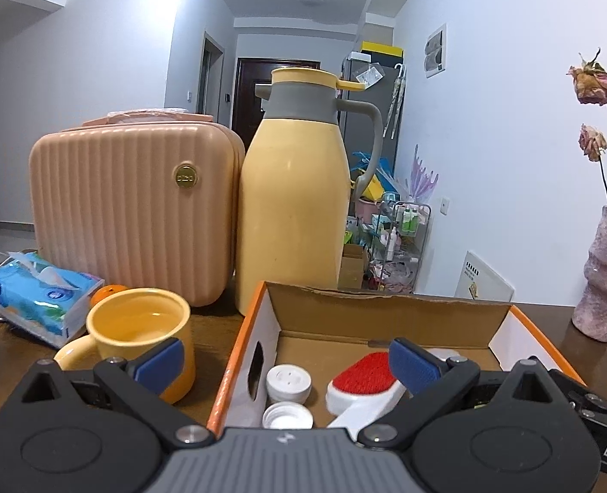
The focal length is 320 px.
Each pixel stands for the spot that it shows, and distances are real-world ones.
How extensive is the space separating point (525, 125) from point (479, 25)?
716 mm

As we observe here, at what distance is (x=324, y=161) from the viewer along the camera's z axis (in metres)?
0.36

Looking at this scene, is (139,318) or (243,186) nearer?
(139,318)

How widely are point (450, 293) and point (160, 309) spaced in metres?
1.56

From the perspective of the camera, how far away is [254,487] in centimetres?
4.2

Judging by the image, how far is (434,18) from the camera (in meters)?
1.77

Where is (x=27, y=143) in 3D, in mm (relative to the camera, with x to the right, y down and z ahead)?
(-2814, -1118, 2269)

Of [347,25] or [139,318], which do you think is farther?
[347,25]

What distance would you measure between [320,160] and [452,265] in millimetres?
1452

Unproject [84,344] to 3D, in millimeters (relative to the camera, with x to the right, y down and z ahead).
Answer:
(-175, 77, 207)

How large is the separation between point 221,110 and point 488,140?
138.57 inches

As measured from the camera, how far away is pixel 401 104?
265.6 cm

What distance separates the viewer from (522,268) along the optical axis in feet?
3.27

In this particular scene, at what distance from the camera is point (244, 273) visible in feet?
1.29

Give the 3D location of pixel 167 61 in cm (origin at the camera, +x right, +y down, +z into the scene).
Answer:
(-107.3, -152.3, 213.4)

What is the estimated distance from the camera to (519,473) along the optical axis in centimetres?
3.8

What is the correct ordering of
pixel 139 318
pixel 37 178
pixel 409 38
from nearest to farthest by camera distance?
pixel 139 318 < pixel 37 178 < pixel 409 38

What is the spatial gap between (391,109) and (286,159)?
2.74 meters

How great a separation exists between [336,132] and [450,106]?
171.4 centimetres

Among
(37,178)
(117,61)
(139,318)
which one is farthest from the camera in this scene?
(117,61)

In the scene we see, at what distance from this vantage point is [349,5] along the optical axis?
301.4cm

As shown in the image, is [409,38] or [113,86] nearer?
[113,86]

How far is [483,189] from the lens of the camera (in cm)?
132.0
